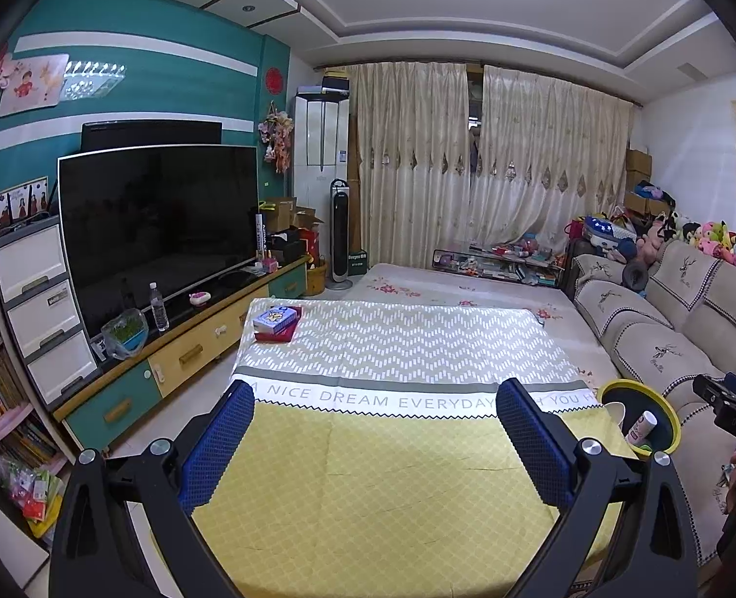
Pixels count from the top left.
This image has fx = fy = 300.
Looking through the camera, point column 482, row 71 is about 2.12 m away.
Given point column 198, row 96 and point column 326, row 455, the farther one from the lens is point column 198, row 96.
From the lens, point column 583, row 247 is about 2.00 m away.
